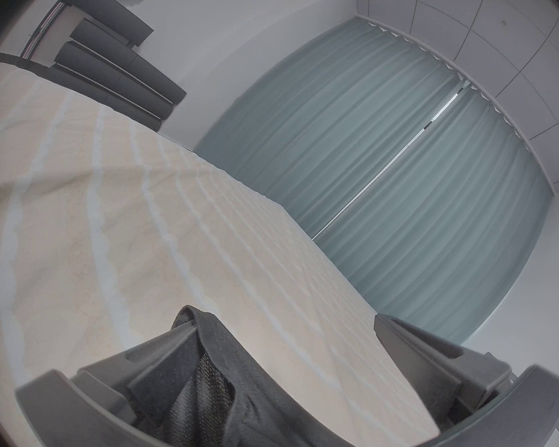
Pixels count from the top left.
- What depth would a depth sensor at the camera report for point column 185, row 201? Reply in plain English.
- Somewhere near 0.27 m.
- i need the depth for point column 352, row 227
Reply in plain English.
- The depth is 1.24 m.
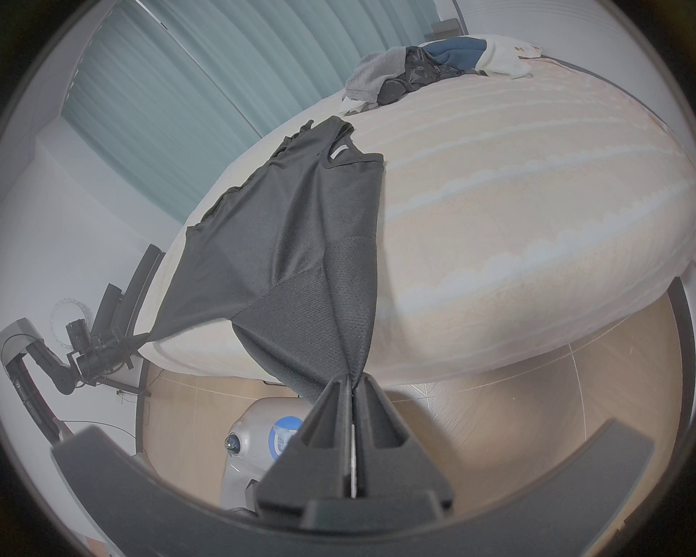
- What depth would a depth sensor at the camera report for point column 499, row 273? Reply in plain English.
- Somewhere near 0.10 m.
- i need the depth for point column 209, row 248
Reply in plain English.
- The depth is 0.30 m.
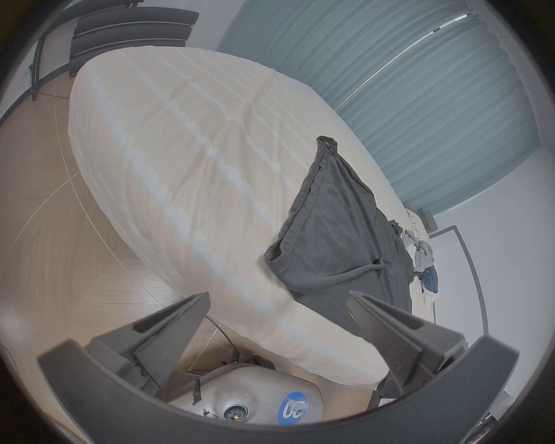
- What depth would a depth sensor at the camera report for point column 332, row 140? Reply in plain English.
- Somewhere near 0.36 m.
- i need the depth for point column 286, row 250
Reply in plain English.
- The depth is 0.15 m.
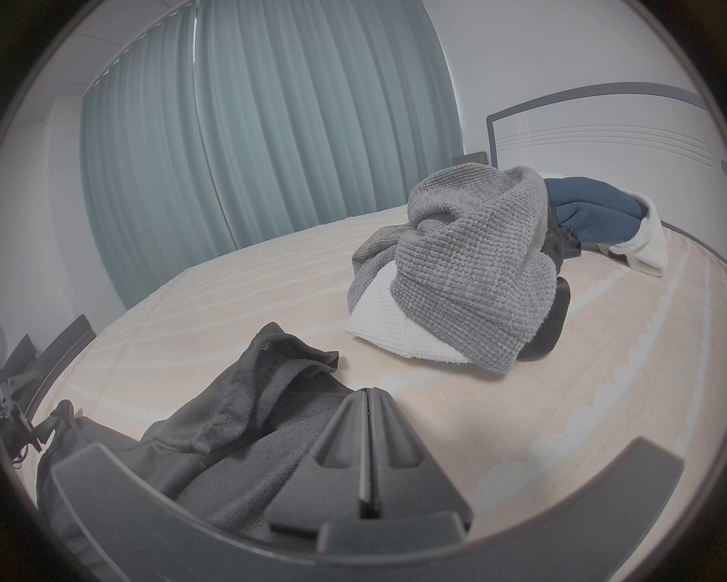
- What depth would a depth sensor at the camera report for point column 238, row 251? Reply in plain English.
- Somewhere near 0.91 m.
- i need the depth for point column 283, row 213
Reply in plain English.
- The depth is 1.14 m.
